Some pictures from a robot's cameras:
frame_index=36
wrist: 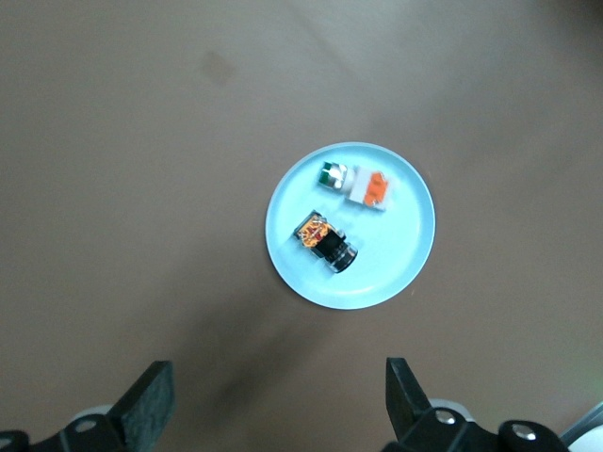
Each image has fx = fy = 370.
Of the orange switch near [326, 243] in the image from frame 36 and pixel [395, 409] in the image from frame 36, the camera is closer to pixel [395, 409] in the image from frame 36.
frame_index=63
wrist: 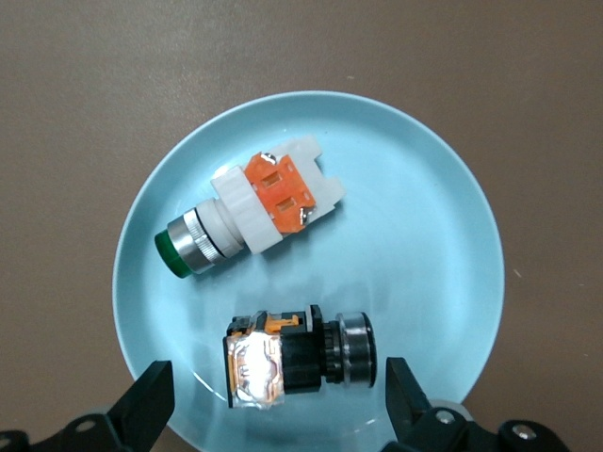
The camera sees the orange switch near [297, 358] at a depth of one hundred fifty-seven millimetres.
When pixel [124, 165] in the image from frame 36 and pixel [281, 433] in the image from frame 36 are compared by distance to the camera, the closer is pixel [124, 165] in the image from frame 36.
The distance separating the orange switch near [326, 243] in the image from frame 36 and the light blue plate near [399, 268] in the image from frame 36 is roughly ninety-eight millimetres.
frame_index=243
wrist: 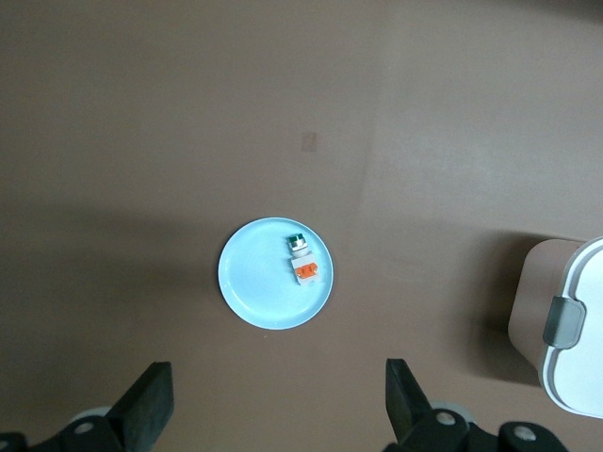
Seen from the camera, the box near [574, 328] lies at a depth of four hundred fifty-two millimetres.
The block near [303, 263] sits five hundred sixty-nine millimetres from the camera.
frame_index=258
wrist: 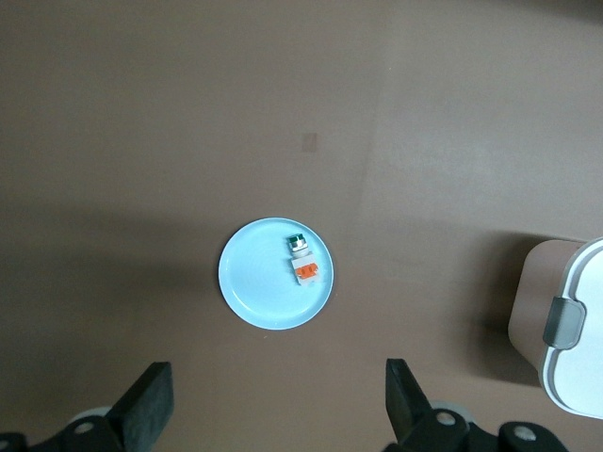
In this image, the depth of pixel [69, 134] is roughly five hundred seventy-one millimetres.
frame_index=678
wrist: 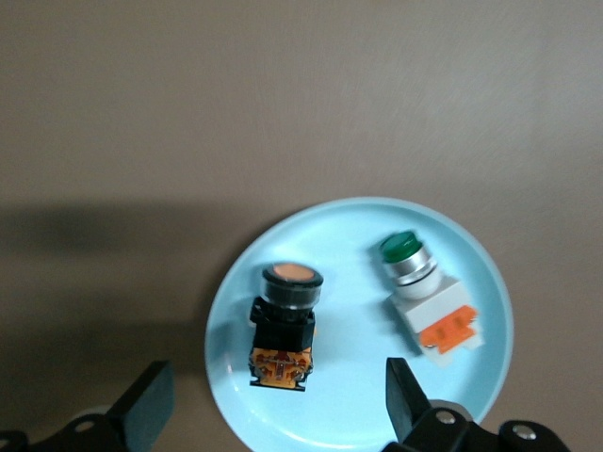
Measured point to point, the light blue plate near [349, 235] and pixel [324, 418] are one hundred twenty-three millimetres apart.
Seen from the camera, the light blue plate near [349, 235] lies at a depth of two hundred seventeen millimetres.
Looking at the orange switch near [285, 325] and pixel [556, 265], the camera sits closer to the orange switch near [285, 325].
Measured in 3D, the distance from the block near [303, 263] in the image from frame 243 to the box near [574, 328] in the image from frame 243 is three hundred sixty-seven millimetres.
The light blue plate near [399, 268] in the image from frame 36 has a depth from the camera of four hundred seventeen millimetres.
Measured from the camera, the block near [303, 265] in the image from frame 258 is five hundred sixty-nine millimetres away.
